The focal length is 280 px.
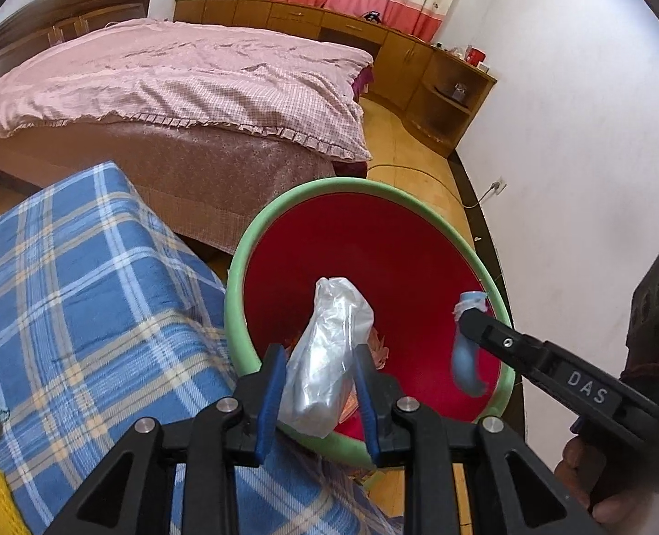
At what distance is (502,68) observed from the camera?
1363 mm

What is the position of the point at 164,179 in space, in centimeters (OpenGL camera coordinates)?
(-38.9, 21.5, -56.6)

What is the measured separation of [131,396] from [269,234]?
0.507 ft

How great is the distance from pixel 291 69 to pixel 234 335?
2.648 feet

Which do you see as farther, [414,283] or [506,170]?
[506,170]

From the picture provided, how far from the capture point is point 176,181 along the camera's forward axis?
571 mm

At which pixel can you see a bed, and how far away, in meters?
(167, 82), 0.504 meters

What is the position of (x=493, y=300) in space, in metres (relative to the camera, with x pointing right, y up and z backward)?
(0.159, -0.030, -0.239)

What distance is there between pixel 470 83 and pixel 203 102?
2135 millimetres

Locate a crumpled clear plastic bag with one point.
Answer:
(328,357)

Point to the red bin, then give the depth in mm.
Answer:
[374,251], 319 mm

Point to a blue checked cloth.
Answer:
(75, 297)

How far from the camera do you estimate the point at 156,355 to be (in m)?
0.145

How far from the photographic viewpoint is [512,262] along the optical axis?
1050mm

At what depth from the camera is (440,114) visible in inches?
76.65

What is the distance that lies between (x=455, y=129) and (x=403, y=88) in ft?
2.220

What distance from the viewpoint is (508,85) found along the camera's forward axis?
1281mm

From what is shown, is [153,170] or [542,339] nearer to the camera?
[153,170]

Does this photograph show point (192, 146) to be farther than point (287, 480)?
Yes

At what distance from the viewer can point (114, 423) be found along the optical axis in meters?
0.110

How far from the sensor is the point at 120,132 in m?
0.480
